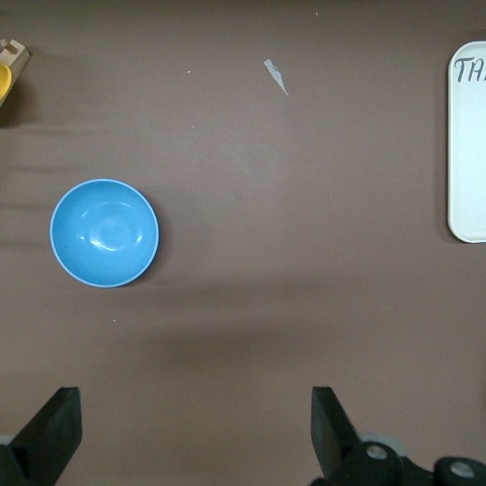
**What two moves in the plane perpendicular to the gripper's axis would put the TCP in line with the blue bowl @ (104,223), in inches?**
To center the blue bowl @ (104,223) on the tool axis, the gripper moves 5.7 in to the left and 2.5 in up.

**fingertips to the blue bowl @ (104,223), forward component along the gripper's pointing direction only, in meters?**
The blue bowl @ (104,223) is 0.361 m ahead.

